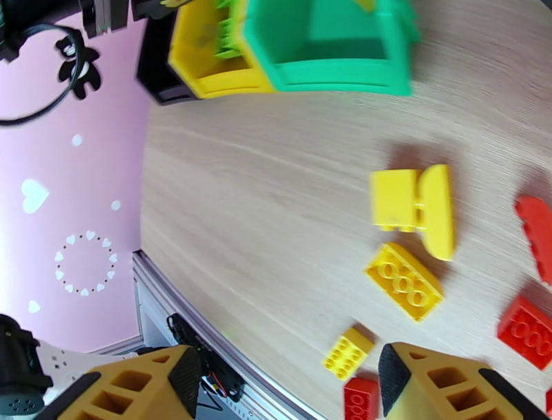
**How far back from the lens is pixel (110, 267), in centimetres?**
around 59.2 centimetres

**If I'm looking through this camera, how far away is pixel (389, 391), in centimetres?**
around 7.8 centimetres

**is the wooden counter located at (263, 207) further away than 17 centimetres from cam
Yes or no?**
yes

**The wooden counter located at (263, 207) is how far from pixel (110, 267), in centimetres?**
around 50.0 centimetres

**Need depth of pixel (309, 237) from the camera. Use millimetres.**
around 280 millimetres

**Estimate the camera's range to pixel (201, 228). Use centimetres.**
around 39.9 centimetres

